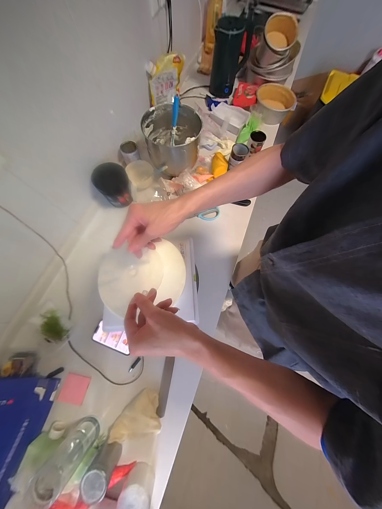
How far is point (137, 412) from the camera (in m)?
0.475
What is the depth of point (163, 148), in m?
0.604
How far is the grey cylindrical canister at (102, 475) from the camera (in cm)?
43.8
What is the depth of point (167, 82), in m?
0.750
